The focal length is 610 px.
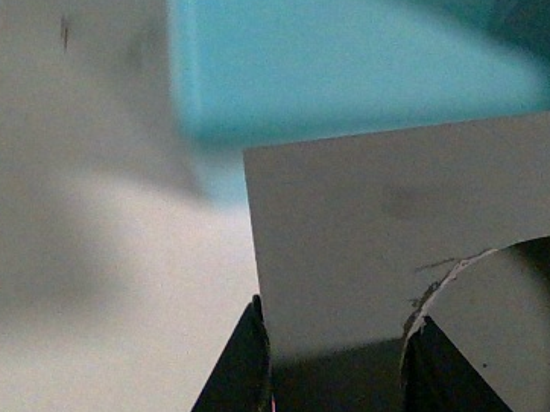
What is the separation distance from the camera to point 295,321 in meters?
0.09

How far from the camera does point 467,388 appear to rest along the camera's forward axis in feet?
0.26

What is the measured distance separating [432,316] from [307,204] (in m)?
0.03

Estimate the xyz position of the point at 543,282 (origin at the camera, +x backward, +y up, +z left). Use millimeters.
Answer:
(-106, -13, -46)

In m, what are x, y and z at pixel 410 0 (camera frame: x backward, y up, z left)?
(-0.327, 0.112, -0.074)

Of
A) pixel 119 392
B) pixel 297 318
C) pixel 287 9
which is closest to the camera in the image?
pixel 297 318

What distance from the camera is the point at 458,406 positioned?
77 mm

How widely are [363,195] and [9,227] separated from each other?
242 millimetres

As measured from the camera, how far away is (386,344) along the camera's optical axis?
0.300 feet

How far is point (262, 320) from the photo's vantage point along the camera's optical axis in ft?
0.31

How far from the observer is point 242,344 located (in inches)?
3.46

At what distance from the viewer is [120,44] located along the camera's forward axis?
0.32 m

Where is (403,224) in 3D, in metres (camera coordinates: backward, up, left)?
(-0.092, -0.003, -0.019)

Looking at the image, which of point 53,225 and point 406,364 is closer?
point 406,364

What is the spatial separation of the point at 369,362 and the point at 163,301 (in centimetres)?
20.7

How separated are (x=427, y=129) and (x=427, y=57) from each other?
24.1 cm

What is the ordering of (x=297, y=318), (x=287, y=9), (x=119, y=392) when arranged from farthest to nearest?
1. (x=287, y=9)
2. (x=119, y=392)
3. (x=297, y=318)

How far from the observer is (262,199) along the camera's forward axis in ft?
0.30

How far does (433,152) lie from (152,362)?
0.22 m

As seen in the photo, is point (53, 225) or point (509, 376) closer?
point (509, 376)

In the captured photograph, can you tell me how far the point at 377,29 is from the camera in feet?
1.05

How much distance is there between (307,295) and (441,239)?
22 mm

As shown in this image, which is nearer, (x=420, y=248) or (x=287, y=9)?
(x=420, y=248)
